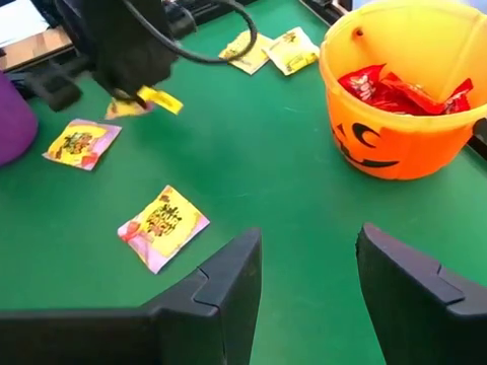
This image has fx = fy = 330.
The correct sideways move for the gripper to line up with the orange pumpkin bucket seen at (439, 42) is to the right.
Compared with the yellow Sour Patch packet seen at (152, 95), the orange pumpkin bucket seen at (439, 42) sits to the right in the photo.
